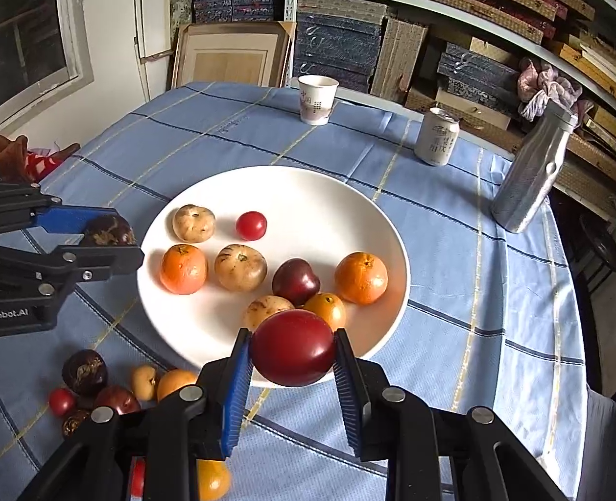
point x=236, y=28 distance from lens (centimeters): 112.8
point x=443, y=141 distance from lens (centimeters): 43.8
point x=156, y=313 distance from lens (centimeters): 22.1
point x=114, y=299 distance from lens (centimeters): 25.9
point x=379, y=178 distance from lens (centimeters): 43.1
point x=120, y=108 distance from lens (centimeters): 118.2
